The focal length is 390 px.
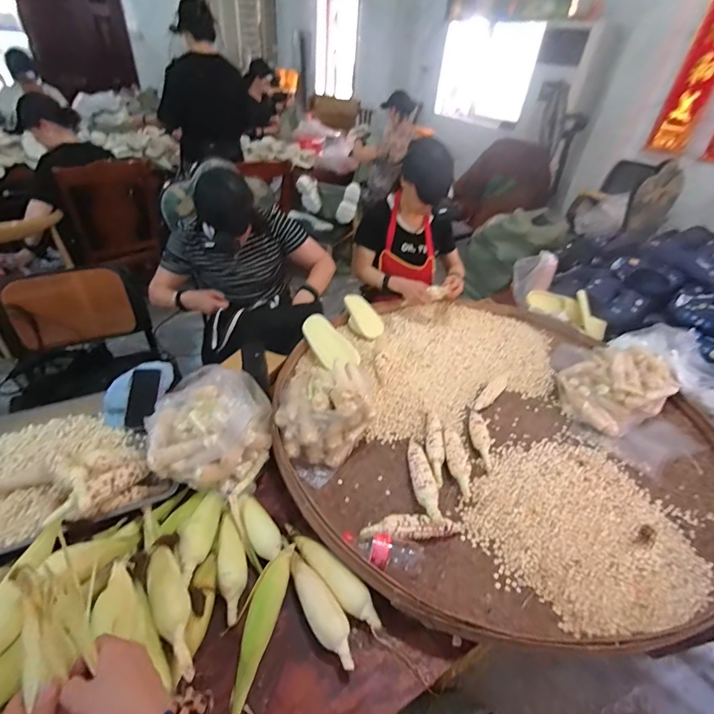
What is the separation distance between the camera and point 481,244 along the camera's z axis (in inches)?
104.15

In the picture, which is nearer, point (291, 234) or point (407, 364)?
point (407, 364)

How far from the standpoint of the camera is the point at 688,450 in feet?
3.686

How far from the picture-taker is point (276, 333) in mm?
1348

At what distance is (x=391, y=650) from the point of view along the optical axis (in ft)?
2.281

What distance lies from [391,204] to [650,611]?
136.8 cm

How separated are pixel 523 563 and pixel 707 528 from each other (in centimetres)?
50.7

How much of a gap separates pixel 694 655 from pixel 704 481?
2.589 feet

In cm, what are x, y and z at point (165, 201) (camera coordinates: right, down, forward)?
(-73.4, -59.8, 150.5)

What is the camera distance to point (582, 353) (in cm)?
147.5

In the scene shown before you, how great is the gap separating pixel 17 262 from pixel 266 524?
2.194 meters

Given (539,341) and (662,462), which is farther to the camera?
(539,341)

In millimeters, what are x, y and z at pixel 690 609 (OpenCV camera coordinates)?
(658, 498, 773)

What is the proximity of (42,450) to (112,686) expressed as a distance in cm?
78.3

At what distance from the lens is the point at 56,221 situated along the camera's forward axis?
1987 mm

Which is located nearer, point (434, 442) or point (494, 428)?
point (434, 442)

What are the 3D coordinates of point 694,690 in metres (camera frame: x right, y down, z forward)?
(1.128, 1.116, 1.311)

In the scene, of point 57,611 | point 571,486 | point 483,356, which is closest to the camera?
point 57,611

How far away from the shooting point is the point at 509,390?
1262mm

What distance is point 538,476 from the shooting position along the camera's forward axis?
0.995 meters

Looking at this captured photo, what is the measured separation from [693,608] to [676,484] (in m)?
0.367

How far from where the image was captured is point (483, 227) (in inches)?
103.35

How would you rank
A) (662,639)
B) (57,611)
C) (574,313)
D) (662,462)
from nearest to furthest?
1. (57,611)
2. (662,639)
3. (662,462)
4. (574,313)
